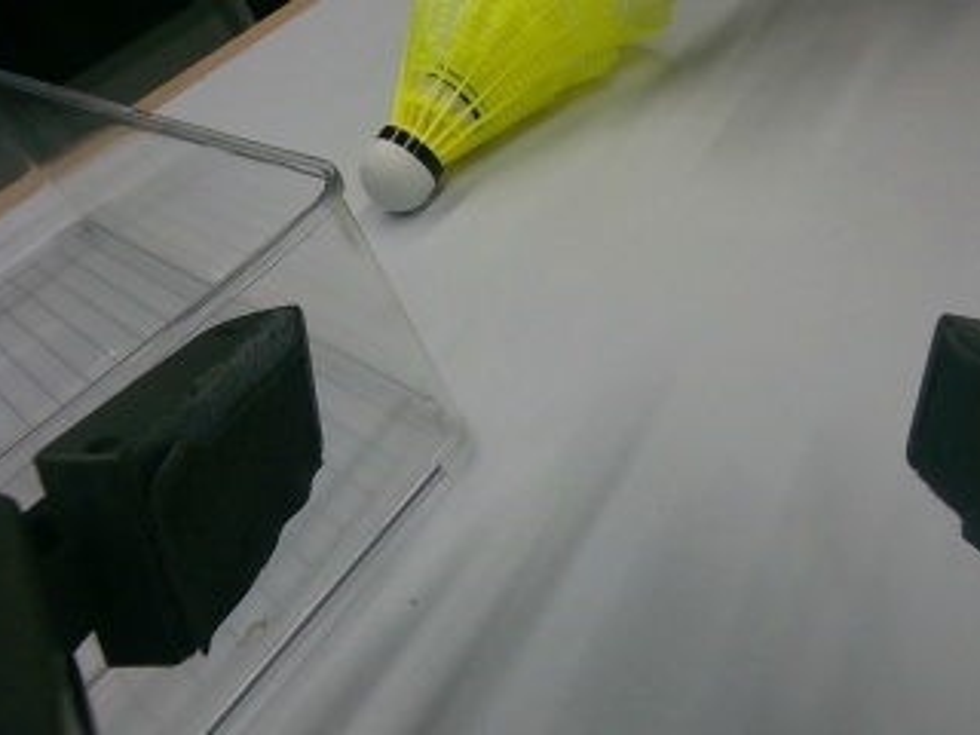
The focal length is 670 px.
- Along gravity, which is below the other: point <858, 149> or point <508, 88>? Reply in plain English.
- It's point <858, 149>.
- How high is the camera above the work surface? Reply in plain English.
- The camera is at 0.135 m.
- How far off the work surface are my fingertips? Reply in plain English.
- The drop is 0.049 m.
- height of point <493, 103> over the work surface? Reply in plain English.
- It's 0.022 m up.
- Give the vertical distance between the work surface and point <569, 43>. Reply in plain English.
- Its height is 0.029 m.
